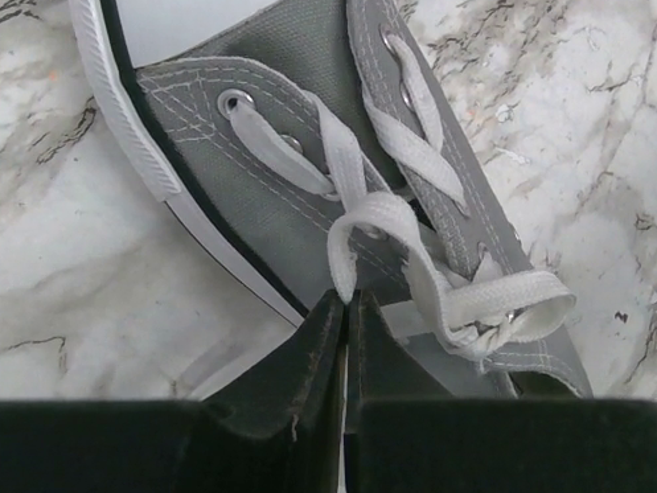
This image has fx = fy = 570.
- The spot at pixel (79, 107) — depth?
- 16.7cm.
- Depth-wise, the spot at pixel (395, 368) or the spot at pixel (247, 0): which comes first?
- The spot at pixel (395, 368).
- Let me know the depth of the spot at pixel (465, 241).
- 14.9cm.
- Work out how far the spot at pixel (624, 241) is from the spot at pixel (465, 241).
- 15.7cm.
- How far is the spot at pixel (237, 387) from where the picture was taken?
- 8.6cm.
